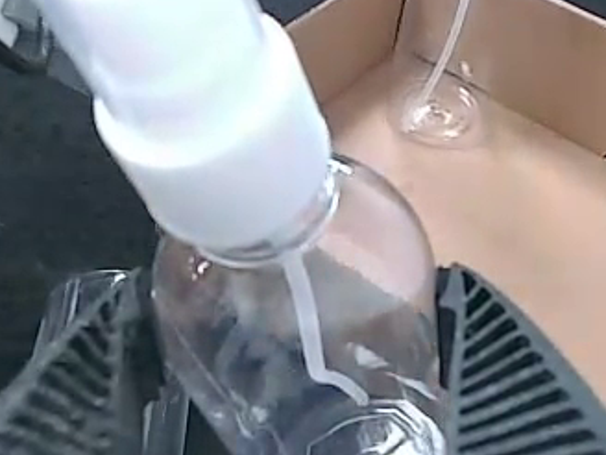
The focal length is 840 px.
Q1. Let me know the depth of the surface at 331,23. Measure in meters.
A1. The distance from the camera to the surface at 331,23 is 0.316 m.

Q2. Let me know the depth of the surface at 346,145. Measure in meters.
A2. The distance from the camera to the surface at 346,145 is 0.316 m.

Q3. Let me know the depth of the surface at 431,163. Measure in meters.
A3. The distance from the camera to the surface at 431,163 is 0.313 m.

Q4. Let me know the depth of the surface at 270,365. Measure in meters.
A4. The distance from the camera to the surface at 270,365 is 0.116 m.

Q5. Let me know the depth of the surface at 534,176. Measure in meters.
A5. The distance from the camera to the surface at 534,176 is 0.312 m.

